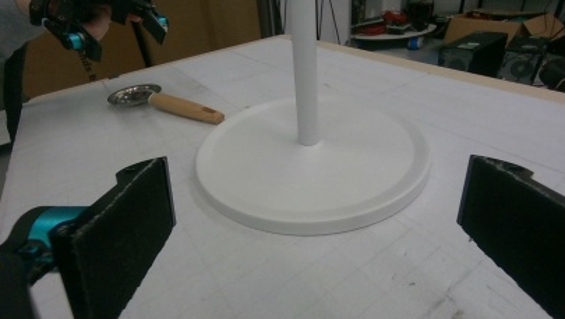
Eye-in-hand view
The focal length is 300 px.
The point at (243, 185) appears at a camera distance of 9.1 inches.
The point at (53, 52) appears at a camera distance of 56.4 inches.
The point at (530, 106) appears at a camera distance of 12.3 inches.
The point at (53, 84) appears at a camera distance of 58.6 inches.
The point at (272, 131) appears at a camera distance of 11.8 inches.
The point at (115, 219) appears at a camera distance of 2.5 inches.
